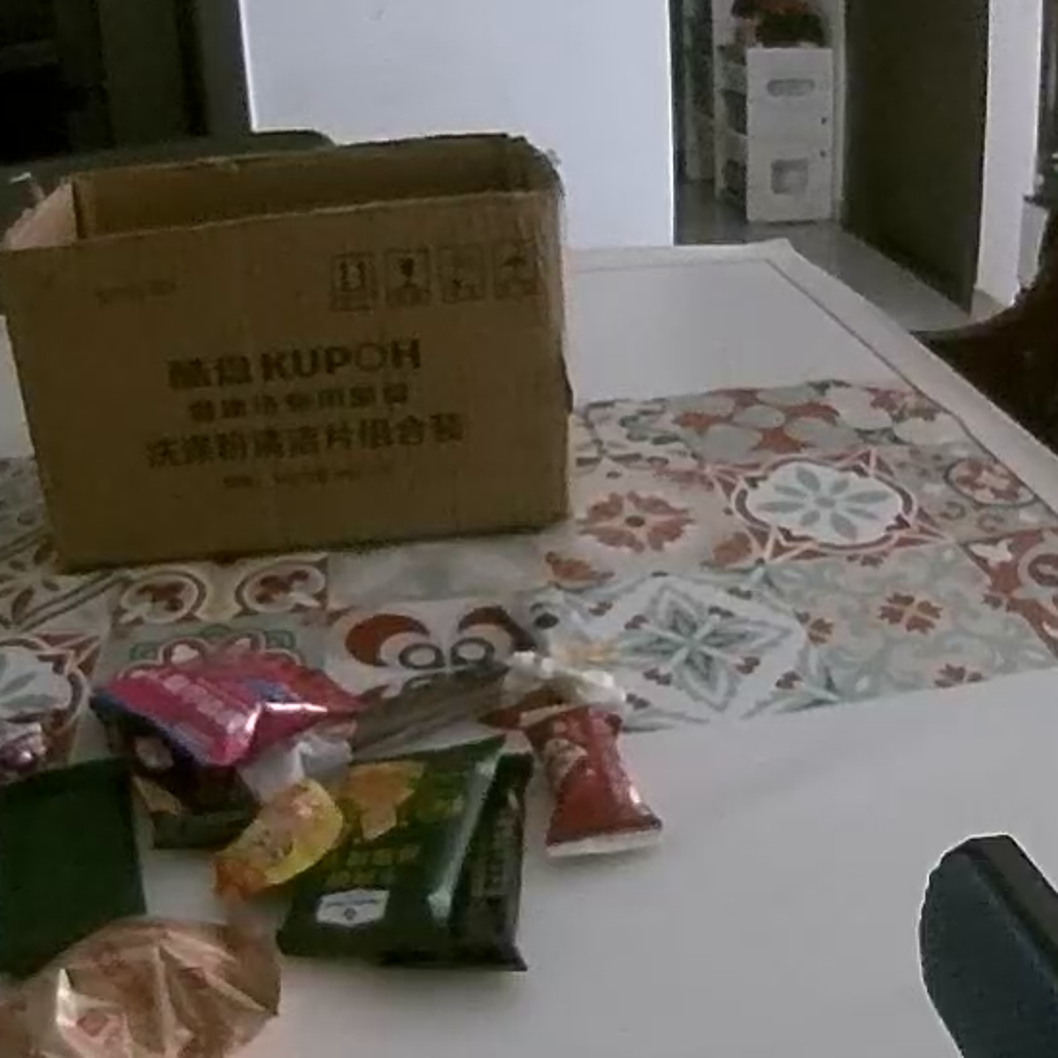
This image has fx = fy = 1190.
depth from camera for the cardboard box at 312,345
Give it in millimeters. 476 millimeters
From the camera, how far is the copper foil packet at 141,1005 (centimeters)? 26.5 centimeters
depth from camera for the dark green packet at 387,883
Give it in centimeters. 31.2 centimeters
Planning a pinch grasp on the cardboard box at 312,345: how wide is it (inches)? 8.9 inches
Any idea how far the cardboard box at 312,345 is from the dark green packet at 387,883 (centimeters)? 23.7 centimeters
